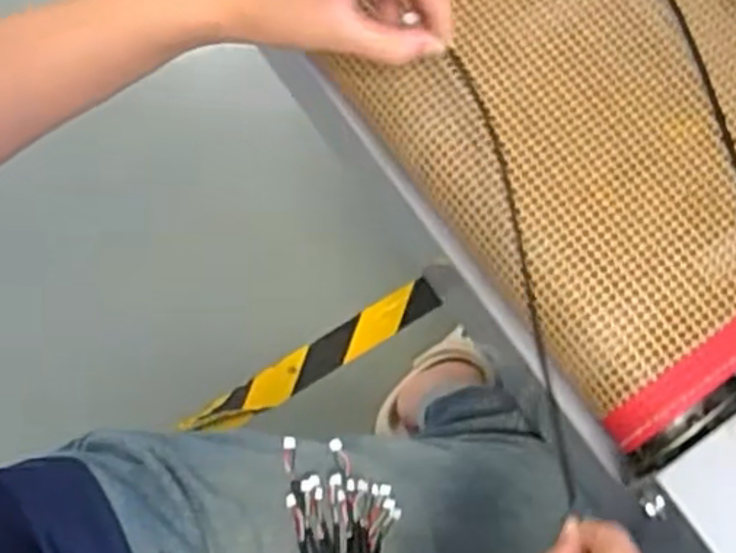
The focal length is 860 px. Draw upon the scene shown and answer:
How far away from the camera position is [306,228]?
3.903 feet

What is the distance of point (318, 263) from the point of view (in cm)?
119.8

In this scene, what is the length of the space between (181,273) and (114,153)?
176 millimetres

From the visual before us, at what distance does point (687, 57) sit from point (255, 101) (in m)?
0.75

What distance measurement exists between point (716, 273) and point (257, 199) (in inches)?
33.07

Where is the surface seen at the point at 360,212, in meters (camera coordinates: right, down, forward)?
(-0.007, -0.084, 1.169)

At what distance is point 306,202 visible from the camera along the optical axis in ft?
3.87

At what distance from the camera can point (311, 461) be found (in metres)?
0.51

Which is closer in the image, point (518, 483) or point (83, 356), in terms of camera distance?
point (518, 483)

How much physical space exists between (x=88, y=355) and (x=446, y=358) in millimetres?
543

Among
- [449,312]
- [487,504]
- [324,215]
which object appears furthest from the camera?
[324,215]

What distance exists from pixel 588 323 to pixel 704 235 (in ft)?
0.25

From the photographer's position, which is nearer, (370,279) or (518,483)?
(518,483)

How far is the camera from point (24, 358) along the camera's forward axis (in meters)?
1.22

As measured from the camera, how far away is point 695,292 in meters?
0.42

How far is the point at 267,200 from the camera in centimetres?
118.7

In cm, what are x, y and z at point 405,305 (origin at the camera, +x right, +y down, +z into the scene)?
(4.7, 3.6, 103.2)

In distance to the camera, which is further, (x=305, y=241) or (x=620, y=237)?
(x=305, y=241)

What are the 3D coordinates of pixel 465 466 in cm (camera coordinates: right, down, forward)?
(6.2, 12.1, 53.9)

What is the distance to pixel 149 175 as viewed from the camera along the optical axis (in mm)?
1186

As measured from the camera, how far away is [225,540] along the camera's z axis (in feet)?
1.54

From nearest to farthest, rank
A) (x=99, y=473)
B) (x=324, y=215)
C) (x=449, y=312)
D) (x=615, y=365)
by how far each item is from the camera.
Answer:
(x=615, y=365) → (x=99, y=473) → (x=449, y=312) → (x=324, y=215)

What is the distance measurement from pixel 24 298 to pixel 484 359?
0.65 metres
